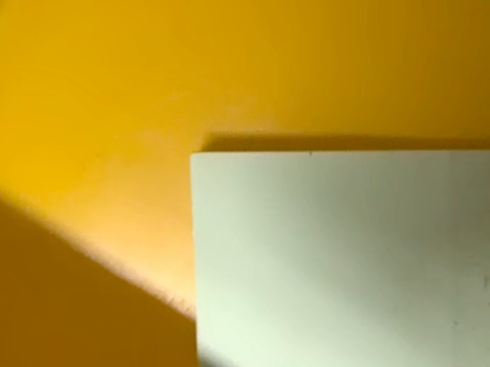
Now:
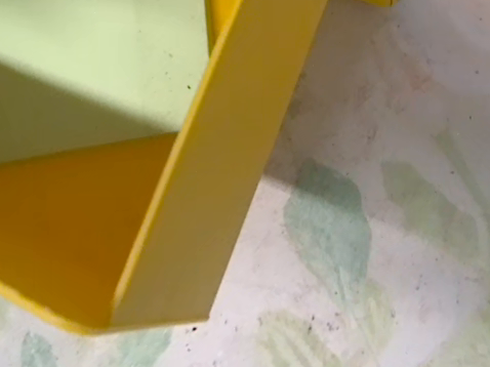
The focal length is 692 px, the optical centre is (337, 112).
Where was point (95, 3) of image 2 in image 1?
[391, 338]
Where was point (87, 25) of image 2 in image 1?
[378, 366]
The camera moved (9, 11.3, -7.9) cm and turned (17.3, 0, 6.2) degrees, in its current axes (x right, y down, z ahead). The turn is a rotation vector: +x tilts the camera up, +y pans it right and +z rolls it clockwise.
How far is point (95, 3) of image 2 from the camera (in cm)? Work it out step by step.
Match in image 1: (391, 338)
Lens distortion: small, but non-square pixels can throw off triangulation
Depth ≈ 20.4 cm
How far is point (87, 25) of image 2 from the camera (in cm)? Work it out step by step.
Match in image 1: (378, 366)
Lens distortion: small, but non-square pixels can throw off triangulation
Depth ≈ 20.3 cm
